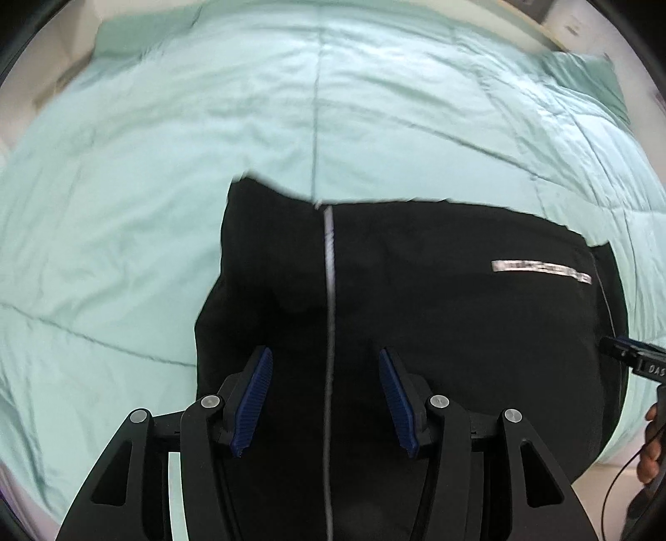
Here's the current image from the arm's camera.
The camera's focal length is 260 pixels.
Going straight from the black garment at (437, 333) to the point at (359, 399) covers 2 inches.
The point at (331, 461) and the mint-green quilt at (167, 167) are 12 inches apart.
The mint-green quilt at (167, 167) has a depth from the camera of 9 inches.
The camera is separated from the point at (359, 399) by 5 inches.
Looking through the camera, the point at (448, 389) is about 5 inches away.
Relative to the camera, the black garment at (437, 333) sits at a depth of 5 inches.
